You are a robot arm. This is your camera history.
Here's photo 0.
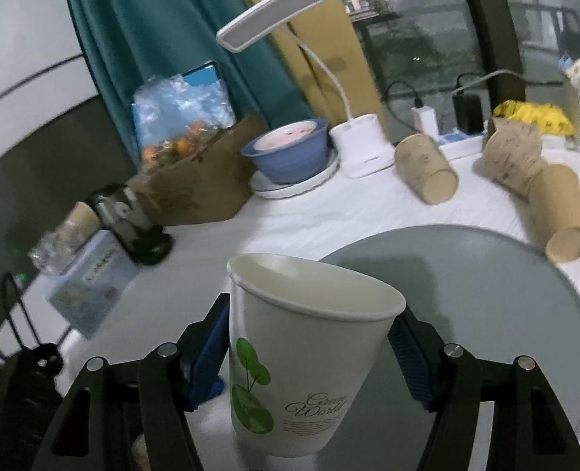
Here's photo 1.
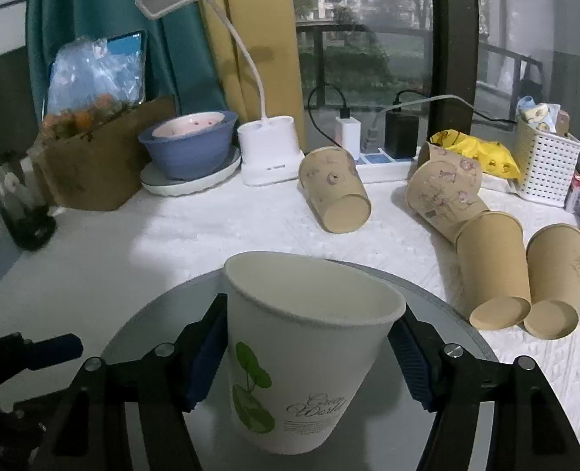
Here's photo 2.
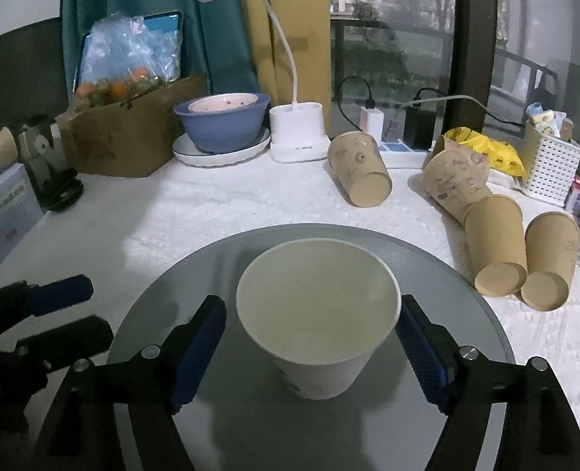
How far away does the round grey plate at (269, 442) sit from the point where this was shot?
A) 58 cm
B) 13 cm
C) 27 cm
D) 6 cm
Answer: B
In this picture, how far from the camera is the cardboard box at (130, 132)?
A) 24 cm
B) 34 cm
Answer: B
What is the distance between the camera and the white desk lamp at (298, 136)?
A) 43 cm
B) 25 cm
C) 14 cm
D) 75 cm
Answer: A
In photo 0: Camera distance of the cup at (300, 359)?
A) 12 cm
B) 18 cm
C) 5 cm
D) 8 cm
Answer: D
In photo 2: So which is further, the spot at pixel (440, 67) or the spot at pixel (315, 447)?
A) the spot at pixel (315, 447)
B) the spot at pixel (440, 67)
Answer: B
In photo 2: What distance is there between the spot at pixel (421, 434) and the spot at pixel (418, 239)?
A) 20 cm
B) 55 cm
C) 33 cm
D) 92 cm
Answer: A
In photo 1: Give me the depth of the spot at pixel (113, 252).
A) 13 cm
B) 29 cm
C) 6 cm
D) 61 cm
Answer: B
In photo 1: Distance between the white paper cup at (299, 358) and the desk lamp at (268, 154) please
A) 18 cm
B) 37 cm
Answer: B
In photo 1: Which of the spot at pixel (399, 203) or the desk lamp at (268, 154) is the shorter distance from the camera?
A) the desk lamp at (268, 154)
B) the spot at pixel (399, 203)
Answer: B
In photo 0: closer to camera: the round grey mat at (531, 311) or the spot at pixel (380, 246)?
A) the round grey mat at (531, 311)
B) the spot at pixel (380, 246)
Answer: A
